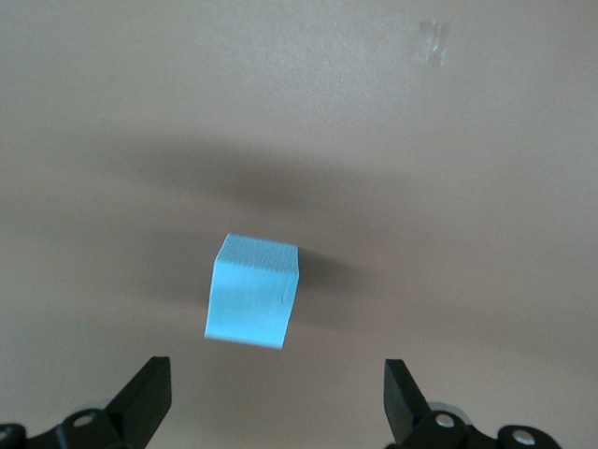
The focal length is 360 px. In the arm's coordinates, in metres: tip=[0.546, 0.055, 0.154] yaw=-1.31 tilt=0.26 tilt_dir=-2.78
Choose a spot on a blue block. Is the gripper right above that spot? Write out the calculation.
Blue block: at (256, 270)
Going straight down, the gripper lands at: (283, 271)
Gap right in the picture ≈ -0.018 m
Gap up in the picture ≈ 0.004 m
Picture right, in the arm's axes = (cos(yaw), sin(yaw)) = (cos(-1.31), sin(-1.31)) = (0.258, -0.966)
Picture up, in the arm's axes = (-sin(yaw), cos(yaw)) = (0.966, 0.258)
Move = gap right * picture right + gap up * picture up = -0.018 * (0.258, -0.966) + 0.004 * (0.966, 0.258) = (-0.001, 0.018) m
New position = tip + move = (0.546, 0.055) + (-0.001, 0.018) = (0.545, 0.073) m
Distance to move = sqrt((-0.001)^2 + 0.018^2) = 0.018 m
Lined up (within 0.02 m)? 0.018 < 0.02, so yes
